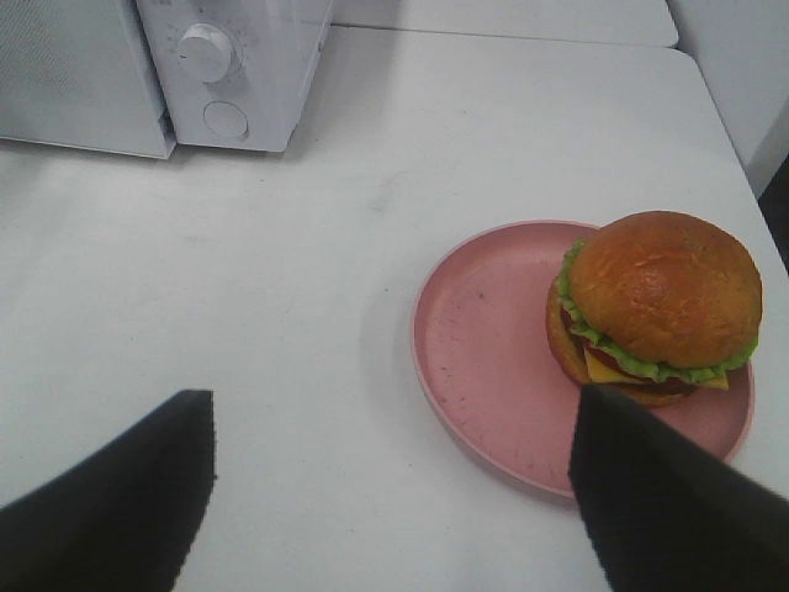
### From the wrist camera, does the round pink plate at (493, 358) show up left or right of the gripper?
Pretty sure it's right.

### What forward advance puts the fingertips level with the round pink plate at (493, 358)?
Roughly 25.9 cm ahead of the tips.

